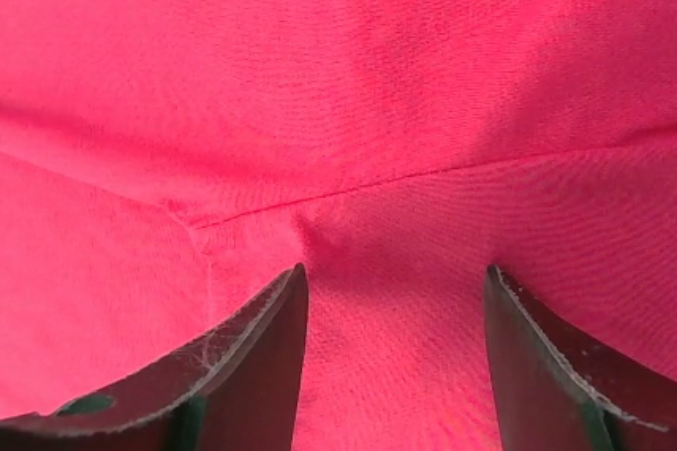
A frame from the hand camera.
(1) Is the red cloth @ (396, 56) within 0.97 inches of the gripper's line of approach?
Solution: No.
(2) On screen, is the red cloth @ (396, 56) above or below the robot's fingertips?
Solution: Above.
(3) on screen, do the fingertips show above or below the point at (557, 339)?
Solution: Above.
